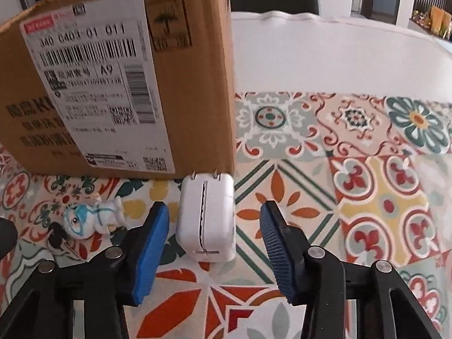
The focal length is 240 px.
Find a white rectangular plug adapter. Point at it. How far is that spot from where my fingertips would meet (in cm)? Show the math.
Where the fingertips would meet: pixel (215, 211), depth ≈ 12.9 cm
White rectangular plug adapter: pixel (207, 220), depth ≈ 11.4 cm
Ahead = object depth − fingertip depth = 11.4 − 12.9 = -1.5 cm
Right of the fingertips ≈ -0.4 cm
Down from the fingertips ≈ 0.0 cm
Distance = √(ahead² + right² + down²) = √((-1.5)² + (-0.4)² + 0.0²) = 1.6 cm
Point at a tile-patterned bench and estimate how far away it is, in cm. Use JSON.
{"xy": [384, 189], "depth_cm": 15.5}
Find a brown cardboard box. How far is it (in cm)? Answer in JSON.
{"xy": [118, 81], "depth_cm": 11.5}
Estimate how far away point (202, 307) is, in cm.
12.1
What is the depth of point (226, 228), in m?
0.11
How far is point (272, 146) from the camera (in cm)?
19.9
